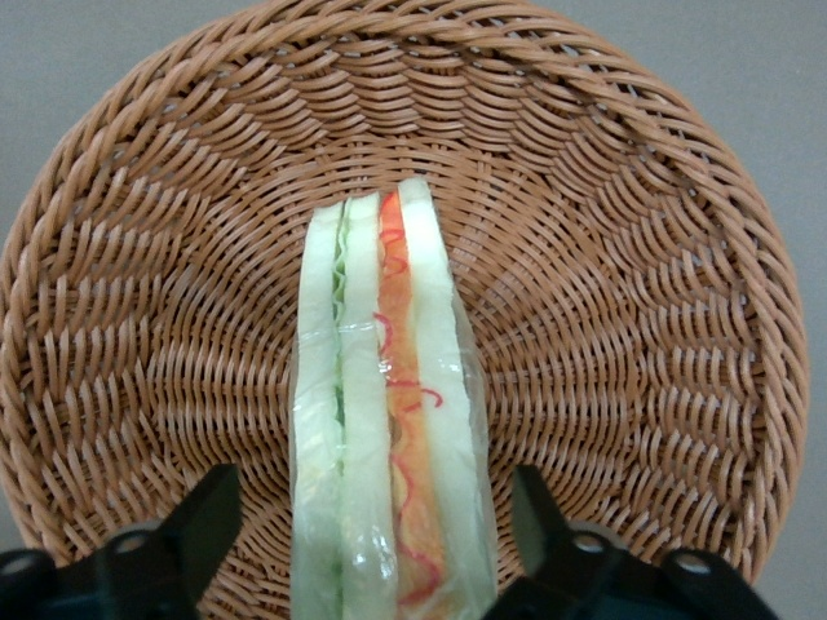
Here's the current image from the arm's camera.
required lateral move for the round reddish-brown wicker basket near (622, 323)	right
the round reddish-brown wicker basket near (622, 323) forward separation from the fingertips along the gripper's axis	5.6 cm
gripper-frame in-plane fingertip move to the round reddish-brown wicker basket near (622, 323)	10.0 cm to the right, 4.1 cm up
